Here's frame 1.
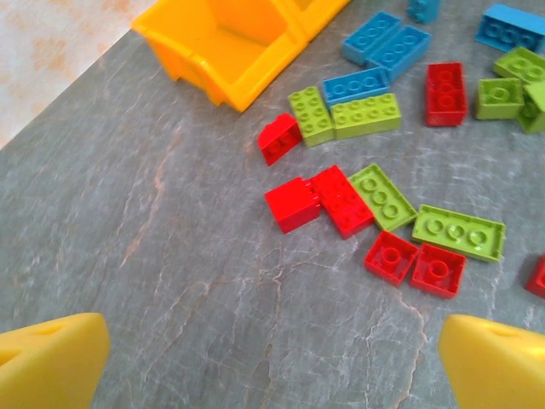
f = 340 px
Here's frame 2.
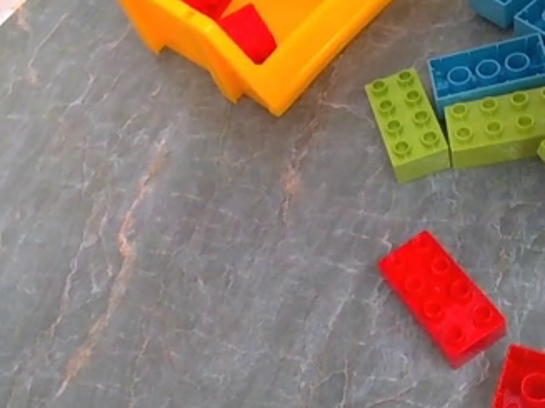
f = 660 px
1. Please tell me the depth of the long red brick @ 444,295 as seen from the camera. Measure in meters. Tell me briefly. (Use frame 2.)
Measured from the camera, the long red brick @ 444,295 is 0.314 m away.
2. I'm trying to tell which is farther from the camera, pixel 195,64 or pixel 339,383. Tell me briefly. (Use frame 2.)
Between pixel 339,383 and pixel 195,64, the one that lies farther from the camera is pixel 195,64.
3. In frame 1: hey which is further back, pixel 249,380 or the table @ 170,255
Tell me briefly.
Between pixel 249,380 and the table @ 170,255, the one lying at greater depth is the table @ 170,255.
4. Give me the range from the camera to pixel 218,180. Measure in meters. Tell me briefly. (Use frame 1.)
Measured from the camera, pixel 218,180 is 0.367 m away.
